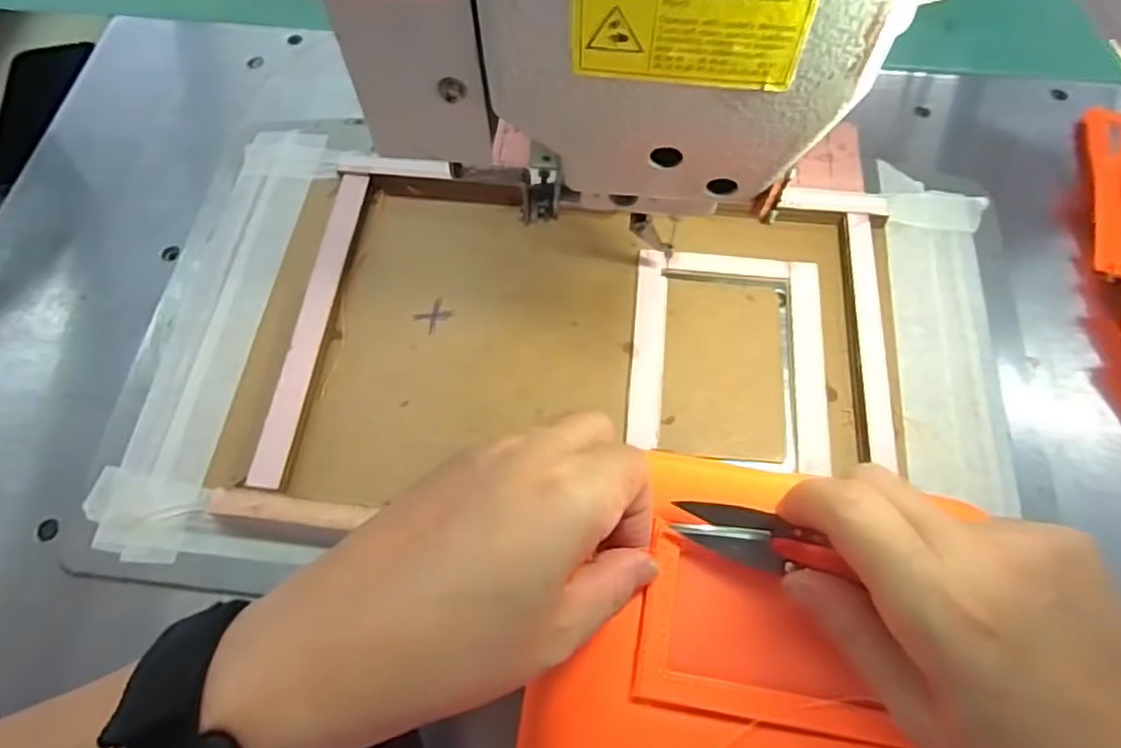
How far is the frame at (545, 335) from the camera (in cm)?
33.6
